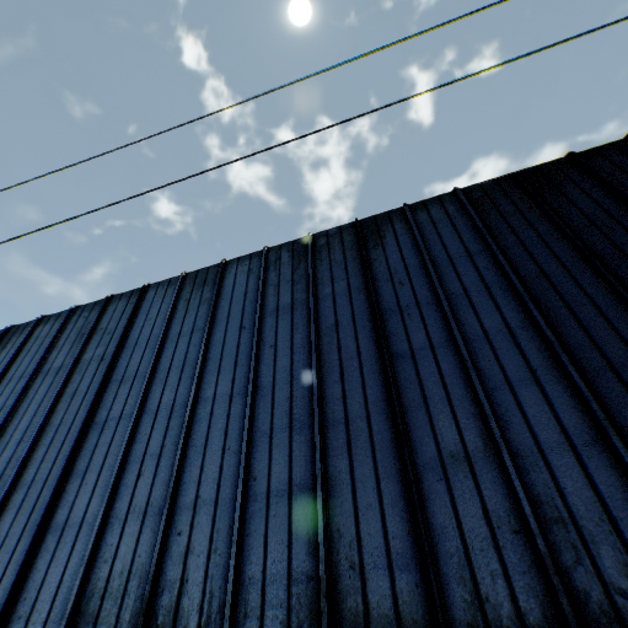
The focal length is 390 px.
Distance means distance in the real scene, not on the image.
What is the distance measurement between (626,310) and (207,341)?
28.6 feet

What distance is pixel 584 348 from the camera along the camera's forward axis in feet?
22.1

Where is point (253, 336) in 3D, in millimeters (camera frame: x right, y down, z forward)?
(-1481, 524, 9592)

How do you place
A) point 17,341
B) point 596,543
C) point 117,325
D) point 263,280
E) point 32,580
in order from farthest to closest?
point 17,341 → point 117,325 → point 263,280 → point 32,580 → point 596,543

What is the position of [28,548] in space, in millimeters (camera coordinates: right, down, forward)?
(-5386, 4411, 7516)

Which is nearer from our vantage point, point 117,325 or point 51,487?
point 51,487

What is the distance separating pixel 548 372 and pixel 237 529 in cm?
570

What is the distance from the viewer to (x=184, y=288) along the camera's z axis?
12.1 metres

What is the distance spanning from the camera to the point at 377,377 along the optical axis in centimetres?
765

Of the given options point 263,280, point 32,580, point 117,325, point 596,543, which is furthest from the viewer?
point 117,325

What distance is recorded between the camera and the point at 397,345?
801cm

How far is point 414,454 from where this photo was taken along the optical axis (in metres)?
6.48

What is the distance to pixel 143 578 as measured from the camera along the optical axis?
6574 millimetres

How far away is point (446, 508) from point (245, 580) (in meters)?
3.18

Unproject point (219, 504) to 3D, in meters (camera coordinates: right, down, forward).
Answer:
(-1.66, 3.31, 6.99)

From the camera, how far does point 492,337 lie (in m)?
7.43

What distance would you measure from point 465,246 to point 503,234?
879 mm

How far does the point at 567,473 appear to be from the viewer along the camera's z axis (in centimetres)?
562

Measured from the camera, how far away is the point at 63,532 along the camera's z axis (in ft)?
25.1

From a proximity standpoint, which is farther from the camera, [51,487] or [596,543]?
[51,487]

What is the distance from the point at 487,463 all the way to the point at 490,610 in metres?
1.78

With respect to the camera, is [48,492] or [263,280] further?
[263,280]

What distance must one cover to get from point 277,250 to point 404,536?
8.28 meters
